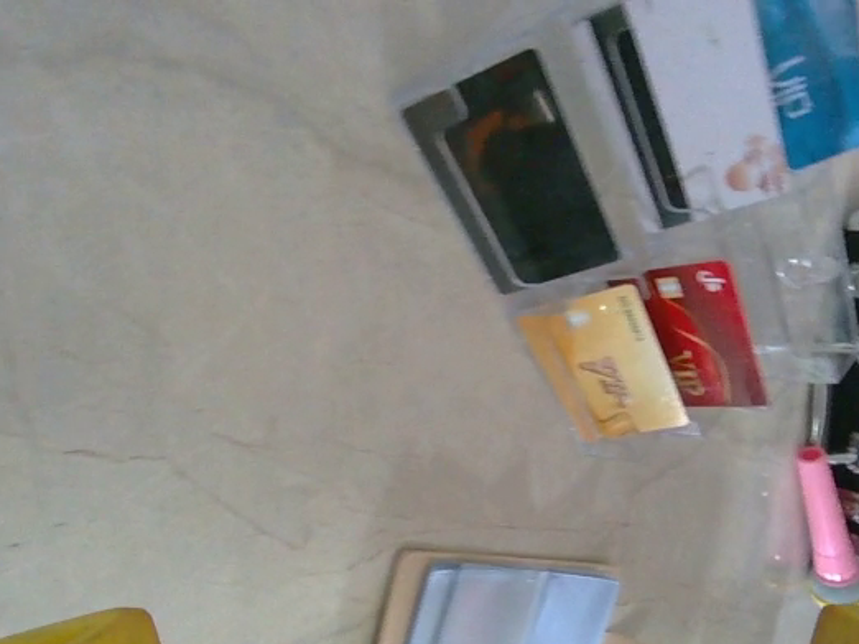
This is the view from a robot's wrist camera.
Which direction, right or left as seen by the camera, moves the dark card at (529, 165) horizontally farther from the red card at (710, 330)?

left

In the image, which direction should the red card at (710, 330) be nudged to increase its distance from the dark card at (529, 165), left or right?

right

